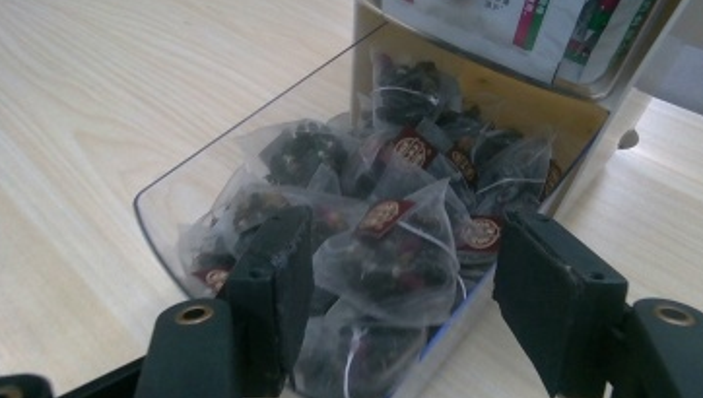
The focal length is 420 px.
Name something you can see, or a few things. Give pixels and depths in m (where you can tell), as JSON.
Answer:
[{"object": "dispenser tray", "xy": [164, 208], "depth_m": 0.168}, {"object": "label", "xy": [527, 8], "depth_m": 0.137}, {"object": "tea bags", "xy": [383, 237]}, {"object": "bench", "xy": [72, 99], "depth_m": 0.309}]

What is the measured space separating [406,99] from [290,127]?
0.056 m

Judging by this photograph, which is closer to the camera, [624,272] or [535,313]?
[535,313]

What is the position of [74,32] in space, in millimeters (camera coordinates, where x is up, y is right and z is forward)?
(146, -242, 378)

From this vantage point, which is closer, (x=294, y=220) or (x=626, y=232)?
(x=294, y=220)

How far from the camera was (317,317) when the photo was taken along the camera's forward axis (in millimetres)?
140

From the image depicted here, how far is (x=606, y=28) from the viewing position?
5.25 inches

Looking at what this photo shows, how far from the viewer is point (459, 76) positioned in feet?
0.656

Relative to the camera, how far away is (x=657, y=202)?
0.868 feet

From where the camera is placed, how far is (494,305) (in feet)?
0.677

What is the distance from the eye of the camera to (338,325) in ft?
0.446

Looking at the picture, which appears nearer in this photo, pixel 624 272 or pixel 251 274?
pixel 251 274

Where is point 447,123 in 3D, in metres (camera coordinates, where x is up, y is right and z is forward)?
(0.037, 0.047, 0.204)

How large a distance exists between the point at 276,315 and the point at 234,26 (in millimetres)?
390

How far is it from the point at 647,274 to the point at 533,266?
0.193 m

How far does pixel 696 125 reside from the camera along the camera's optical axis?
331 mm

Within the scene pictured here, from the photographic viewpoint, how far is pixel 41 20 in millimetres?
390

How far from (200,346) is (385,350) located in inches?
3.11
